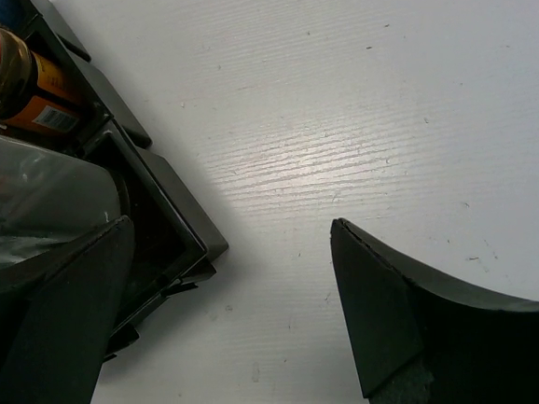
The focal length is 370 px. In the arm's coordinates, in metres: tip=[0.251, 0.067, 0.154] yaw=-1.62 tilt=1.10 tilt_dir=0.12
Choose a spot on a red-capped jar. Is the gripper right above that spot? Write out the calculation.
Red-capped jar: pixel (1, 82)
Spot straight below the gripper: (297, 240)
Gap right in the picture ~ -0.167 m
Gap up in the picture ~ 0.096 m
Picture right, in the arm's axes = (cos(yaw), sin(yaw)) = (cos(-1.62), sin(-1.62)) = (-0.049, -0.999)
Picture up, in the arm's axes = (-sin(yaw), cos(yaw)) = (0.999, -0.049)
Move = gap right * picture right + gap up * picture up = -0.167 * (-0.049, -0.999) + 0.096 * (0.999, -0.049) = (0.104, 0.162) m
New position = tip + move = (0.251, 0.067) + (0.104, 0.162) = (0.355, 0.229) m
Distance to move = sqrt(0.104**2 + 0.162**2) = 0.193 m
Lined up (within 0.02 m)? 0.193 >= 0.02, so no
